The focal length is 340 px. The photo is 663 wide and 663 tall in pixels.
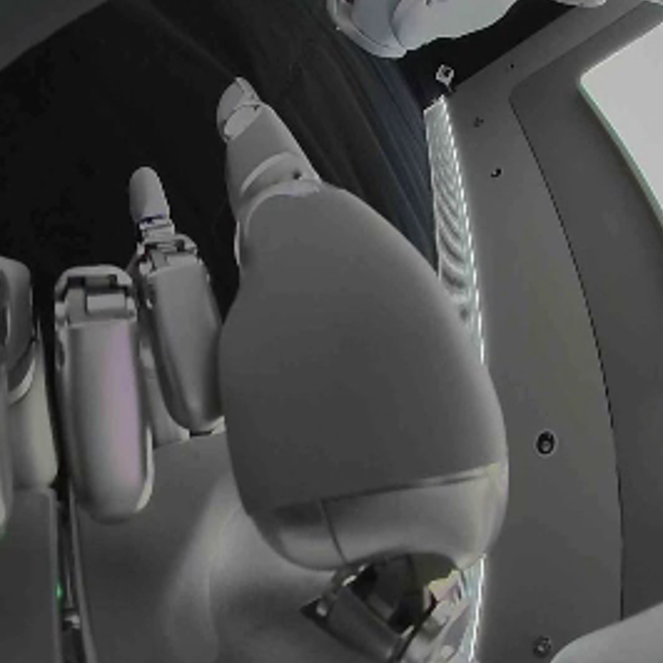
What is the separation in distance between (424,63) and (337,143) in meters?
1.916

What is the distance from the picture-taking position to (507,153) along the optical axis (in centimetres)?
207.5

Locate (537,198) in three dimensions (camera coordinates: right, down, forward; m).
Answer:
(1.263, -0.553, 1.807)

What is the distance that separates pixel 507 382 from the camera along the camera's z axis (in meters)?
1.578

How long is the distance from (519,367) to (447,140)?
1664 millimetres

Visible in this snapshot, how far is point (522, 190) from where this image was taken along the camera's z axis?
1.902 metres

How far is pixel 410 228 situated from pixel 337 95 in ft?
2.349

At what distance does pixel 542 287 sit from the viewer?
162.1 centimetres

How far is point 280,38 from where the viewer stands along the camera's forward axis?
1074 millimetres

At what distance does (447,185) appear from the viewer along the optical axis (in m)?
2.358

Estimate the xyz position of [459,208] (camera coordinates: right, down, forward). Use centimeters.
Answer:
(90.7, -63.1, 221.0)

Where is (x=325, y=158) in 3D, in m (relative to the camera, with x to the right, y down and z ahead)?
(-0.009, -0.513, 1.186)

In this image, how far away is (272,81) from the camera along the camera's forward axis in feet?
3.215

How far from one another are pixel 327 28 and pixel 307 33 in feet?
0.868

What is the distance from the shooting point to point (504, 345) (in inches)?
65.44

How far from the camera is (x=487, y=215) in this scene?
202.7 centimetres
